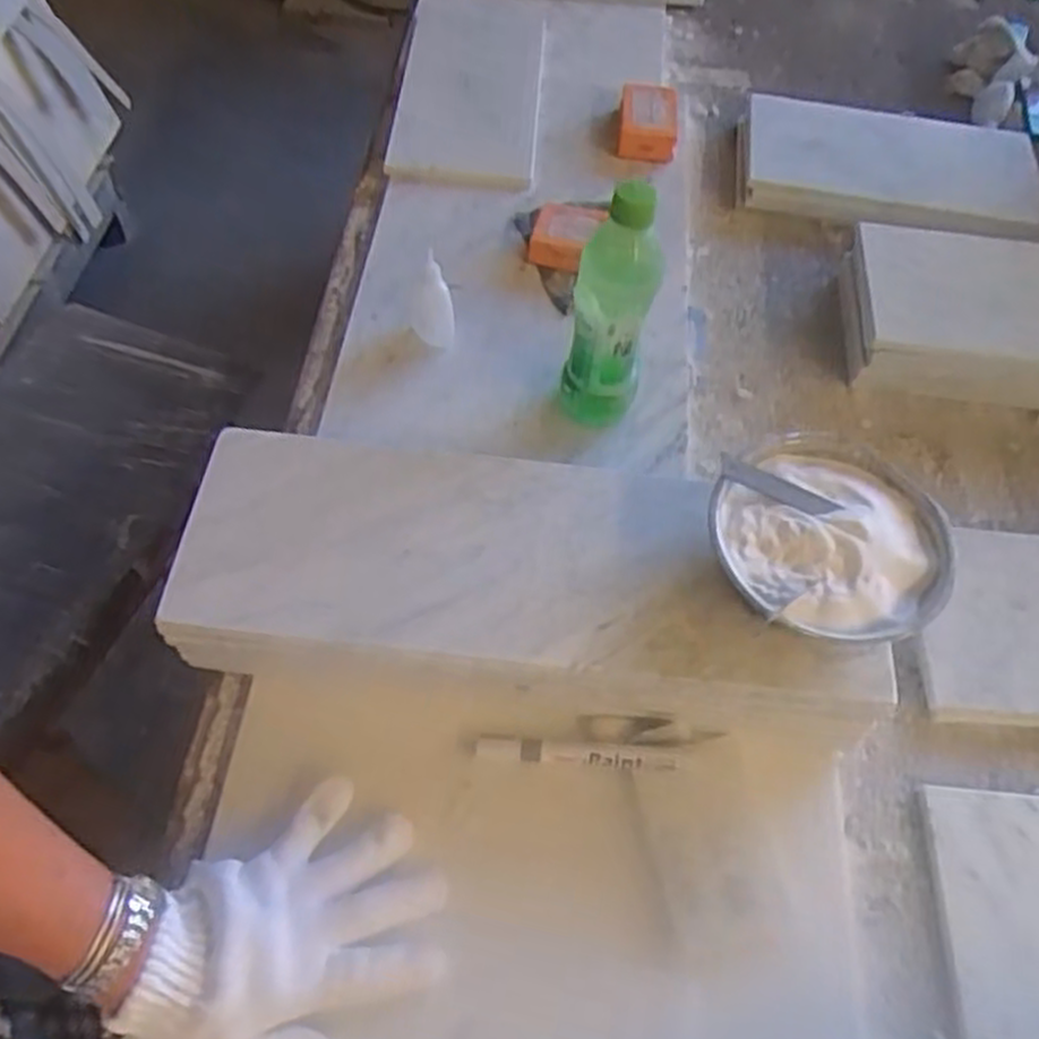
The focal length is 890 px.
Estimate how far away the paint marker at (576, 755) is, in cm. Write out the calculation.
Edge pixels: (475, 747), (678, 760)
Physical size across the view: about 13.0 cm
Apparent size = sqrt((678 - 475)^2 + (760 - 747)^2) = 203 px
Depth = focal length * physical size / apparent size = 890 * 13.0 / 203 = 57.0 cm
